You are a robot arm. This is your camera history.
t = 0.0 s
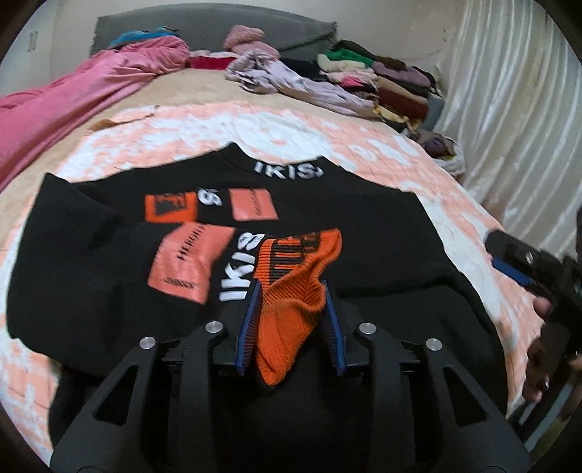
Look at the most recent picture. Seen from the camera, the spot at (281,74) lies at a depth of 75 cm.
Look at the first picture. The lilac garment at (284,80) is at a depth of 73 cm.
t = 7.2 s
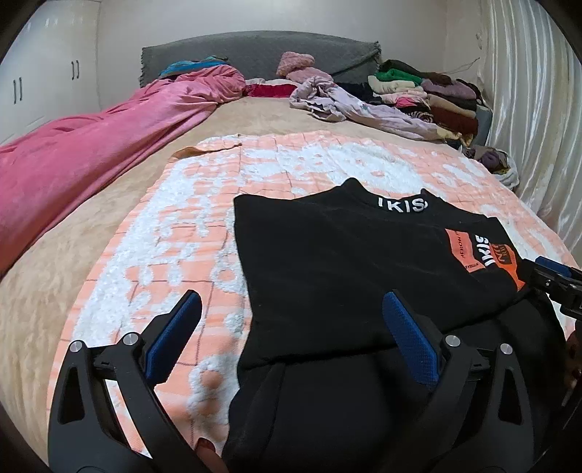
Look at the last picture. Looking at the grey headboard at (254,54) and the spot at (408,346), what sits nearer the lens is the spot at (408,346).
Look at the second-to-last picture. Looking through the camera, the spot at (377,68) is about 132 cm away.
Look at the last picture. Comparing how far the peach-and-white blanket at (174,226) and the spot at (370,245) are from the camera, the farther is the peach-and-white blanket at (174,226).
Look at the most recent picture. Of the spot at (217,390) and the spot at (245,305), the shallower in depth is the spot at (217,390).
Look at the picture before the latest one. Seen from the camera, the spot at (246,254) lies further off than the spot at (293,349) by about 4 cm.
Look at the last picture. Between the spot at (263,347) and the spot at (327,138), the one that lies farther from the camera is the spot at (327,138).
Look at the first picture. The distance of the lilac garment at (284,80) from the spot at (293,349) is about 91 cm.
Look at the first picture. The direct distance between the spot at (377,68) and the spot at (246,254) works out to 189 cm.
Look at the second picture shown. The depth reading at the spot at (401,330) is 9 cm.
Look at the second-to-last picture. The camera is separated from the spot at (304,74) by 144 cm.
